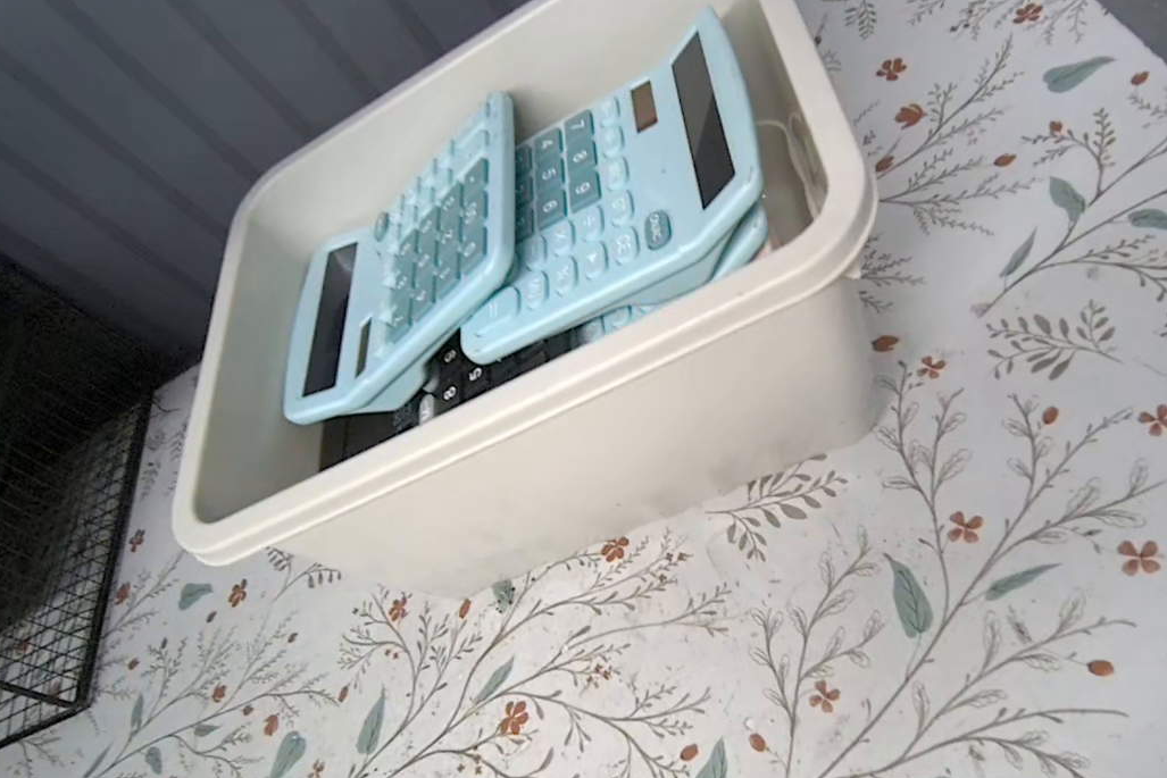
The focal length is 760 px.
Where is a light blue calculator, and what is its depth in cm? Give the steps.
Pixel: (641, 175)
Endpoints: (466, 320), (751, 110)
Size in the image = √((751 - 466)² + (320 - 110)²) = 354 px
Physical size ≈ 14.1 cm
Depth = focal length · physical size / size in the image = 760 · 14.1 / 354 = 30.3 cm
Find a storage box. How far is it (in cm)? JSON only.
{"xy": [732, 383], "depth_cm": 27.7}
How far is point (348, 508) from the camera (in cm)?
27.8
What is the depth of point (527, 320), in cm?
31.3
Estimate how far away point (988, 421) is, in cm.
33.8
